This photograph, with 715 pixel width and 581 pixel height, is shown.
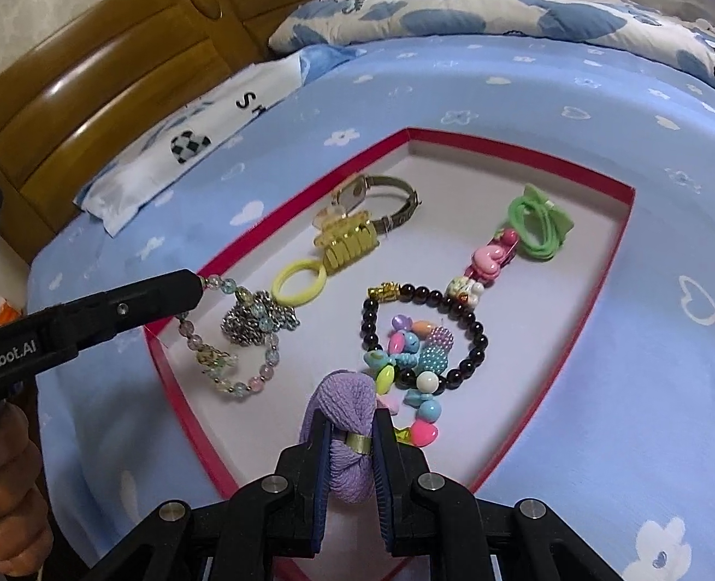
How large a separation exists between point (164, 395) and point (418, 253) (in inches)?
7.34

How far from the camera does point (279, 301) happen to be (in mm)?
205

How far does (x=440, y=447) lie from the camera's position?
0.125m

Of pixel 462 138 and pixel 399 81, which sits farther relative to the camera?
pixel 399 81

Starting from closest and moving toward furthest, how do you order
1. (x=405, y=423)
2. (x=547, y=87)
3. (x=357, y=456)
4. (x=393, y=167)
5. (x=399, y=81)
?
(x=357, y=456) < (x=405, y=423) < (x=393, y=167) < (x=547, y=87) < (x=399, y=81)

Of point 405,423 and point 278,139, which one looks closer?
point 405,423

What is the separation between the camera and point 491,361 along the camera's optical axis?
144 mm

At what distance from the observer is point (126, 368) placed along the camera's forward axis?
21.2 centimetres

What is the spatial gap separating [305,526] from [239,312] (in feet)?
0.524

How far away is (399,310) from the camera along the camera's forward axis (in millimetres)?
180

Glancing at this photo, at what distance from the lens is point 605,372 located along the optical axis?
0.122m

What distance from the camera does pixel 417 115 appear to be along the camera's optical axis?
0.353 m

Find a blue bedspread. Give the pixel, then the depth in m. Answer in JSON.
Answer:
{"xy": [586, 93], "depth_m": 0.310}

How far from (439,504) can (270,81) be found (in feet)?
2.450

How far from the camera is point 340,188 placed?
0.786 ft

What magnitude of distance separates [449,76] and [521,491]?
0.526m

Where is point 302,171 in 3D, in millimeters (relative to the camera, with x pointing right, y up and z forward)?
(-56, 125, 334)

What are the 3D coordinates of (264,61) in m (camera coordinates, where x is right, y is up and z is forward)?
(-0.295, 0.774, 0.897)
